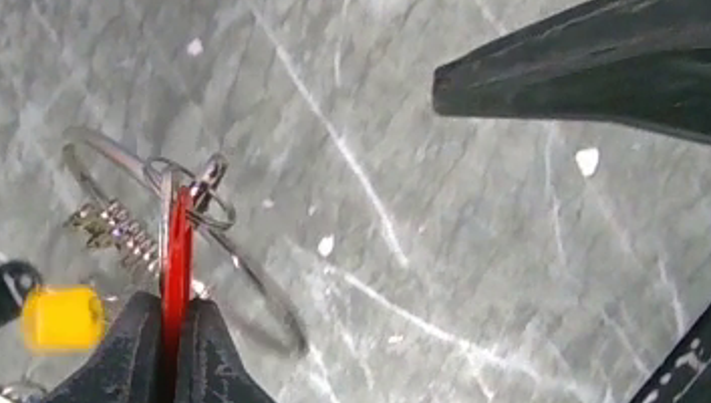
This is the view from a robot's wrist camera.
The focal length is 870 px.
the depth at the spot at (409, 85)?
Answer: 35.0 cm
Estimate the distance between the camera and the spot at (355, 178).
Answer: 35.1 cm
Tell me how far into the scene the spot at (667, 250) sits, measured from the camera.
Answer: 36.1 cm
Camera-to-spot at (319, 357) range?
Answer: 35.4 cm
